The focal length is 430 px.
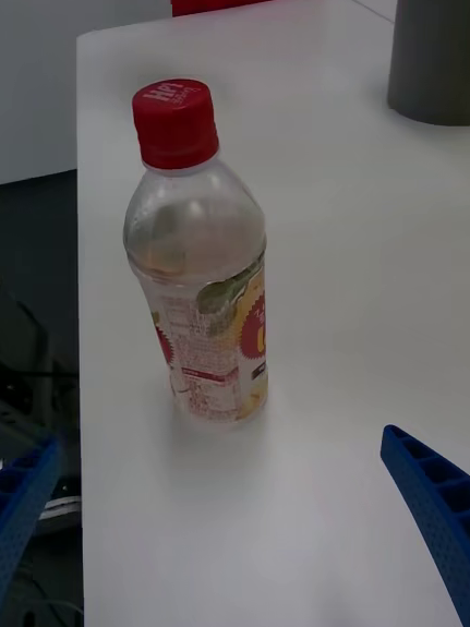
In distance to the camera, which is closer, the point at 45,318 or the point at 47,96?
the point at 45,318

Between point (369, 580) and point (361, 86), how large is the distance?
0.65m

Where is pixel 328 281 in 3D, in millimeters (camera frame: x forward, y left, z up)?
(374, -81, 27)

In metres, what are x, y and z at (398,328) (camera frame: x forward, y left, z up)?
(0.337, -0.127, -0.012)

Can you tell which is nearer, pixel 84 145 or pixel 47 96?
pixel 84 145

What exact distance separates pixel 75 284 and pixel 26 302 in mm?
170

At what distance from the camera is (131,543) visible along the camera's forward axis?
23.5 centimetres

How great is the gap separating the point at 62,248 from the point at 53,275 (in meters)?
0.15

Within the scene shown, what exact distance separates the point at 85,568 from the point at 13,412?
26.2 cm

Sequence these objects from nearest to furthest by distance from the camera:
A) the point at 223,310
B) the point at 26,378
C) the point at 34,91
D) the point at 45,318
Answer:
the point at 223,310, the point at 26,378, the point at 45,318, the point at 34,91

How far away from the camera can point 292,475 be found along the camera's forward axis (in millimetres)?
260

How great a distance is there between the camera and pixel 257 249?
0.19 metres

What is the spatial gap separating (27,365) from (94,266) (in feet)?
0.51

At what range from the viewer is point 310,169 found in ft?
1.64

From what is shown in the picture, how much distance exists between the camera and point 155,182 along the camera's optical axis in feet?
0.54

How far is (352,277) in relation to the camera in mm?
377

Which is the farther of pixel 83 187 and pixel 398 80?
pixel 398 80

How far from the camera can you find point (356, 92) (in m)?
0.64

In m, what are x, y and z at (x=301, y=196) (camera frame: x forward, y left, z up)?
(0.463, -0.071, 0.125)

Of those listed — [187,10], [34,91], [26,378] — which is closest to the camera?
[26,378]

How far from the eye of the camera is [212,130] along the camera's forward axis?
0.517 feet

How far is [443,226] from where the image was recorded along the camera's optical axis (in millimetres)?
422

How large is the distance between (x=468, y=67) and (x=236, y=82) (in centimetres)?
33.5
